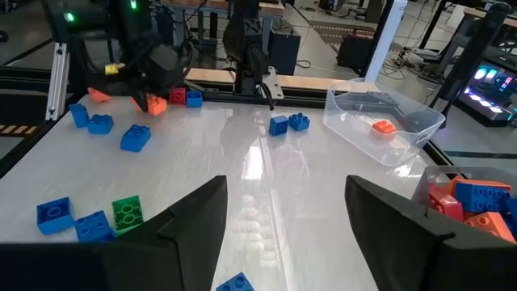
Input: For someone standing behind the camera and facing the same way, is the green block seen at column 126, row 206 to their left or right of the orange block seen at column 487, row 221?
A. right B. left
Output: B.
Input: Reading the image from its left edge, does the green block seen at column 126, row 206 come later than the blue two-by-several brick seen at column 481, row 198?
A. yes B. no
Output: B.
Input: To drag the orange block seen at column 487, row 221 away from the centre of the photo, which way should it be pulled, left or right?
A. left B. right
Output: B.
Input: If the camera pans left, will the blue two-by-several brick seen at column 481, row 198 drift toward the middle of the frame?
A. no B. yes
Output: A.
